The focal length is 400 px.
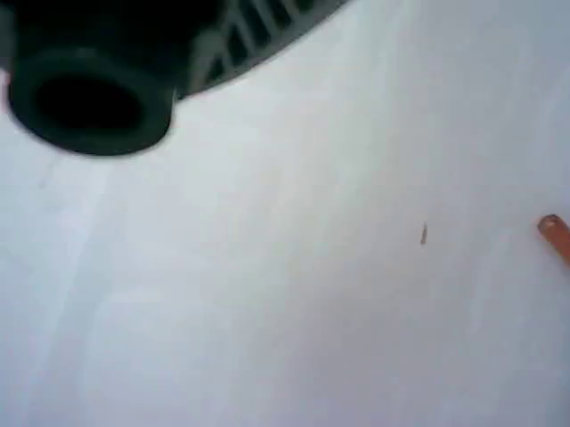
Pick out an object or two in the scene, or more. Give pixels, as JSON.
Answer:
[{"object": "black sleeve", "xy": [90, 106]}]

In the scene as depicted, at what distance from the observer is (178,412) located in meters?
0.298

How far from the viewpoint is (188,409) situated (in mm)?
299
